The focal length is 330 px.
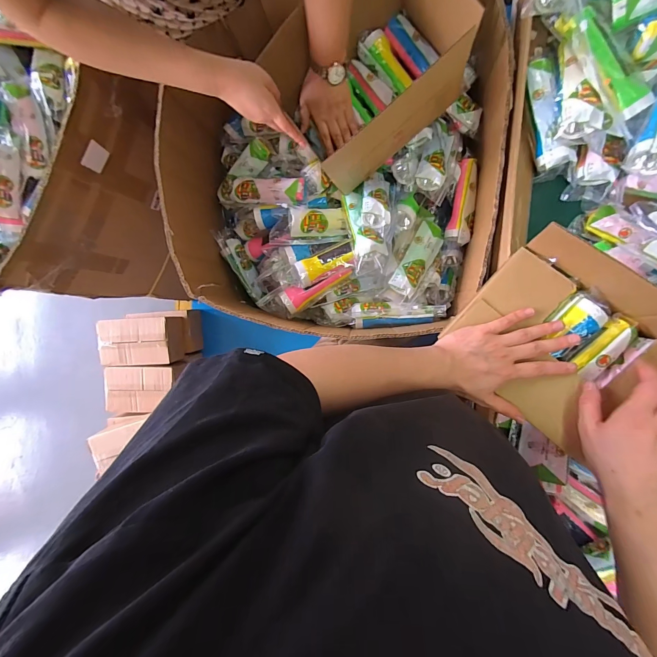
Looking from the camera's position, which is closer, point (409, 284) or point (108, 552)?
point (108, 552)

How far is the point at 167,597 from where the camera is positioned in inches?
4.68

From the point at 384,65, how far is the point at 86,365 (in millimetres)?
1653

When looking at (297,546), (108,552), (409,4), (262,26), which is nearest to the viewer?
(108,552)

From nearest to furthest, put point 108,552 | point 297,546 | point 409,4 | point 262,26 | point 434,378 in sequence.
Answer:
point 108,552 < point 297,546 < point 434,378 < point 409,4 < point 262,26

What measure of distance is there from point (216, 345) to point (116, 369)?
40.9 centimetres

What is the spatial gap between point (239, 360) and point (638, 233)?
60.8 cm

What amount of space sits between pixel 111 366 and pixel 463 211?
1258 millimetres

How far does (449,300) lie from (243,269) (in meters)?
0.48

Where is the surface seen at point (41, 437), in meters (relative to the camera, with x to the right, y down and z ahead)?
(-1.316, 0.498, 1.537)

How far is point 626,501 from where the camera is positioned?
0.34 m

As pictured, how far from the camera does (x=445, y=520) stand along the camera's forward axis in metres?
0.19

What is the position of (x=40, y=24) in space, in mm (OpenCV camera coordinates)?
(-348, -367, 404)

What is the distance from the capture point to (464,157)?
0.69 m

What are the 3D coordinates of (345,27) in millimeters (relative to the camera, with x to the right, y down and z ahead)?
(26, -455, 506)

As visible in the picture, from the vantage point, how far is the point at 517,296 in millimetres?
447

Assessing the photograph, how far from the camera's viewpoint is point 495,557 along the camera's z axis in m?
0.18

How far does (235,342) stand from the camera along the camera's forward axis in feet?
5.18

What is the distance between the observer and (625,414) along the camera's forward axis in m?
0.35

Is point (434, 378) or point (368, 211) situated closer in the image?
point (434, 378)

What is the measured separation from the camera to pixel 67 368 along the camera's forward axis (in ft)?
4.87

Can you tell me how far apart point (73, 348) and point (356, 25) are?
63.35 inches
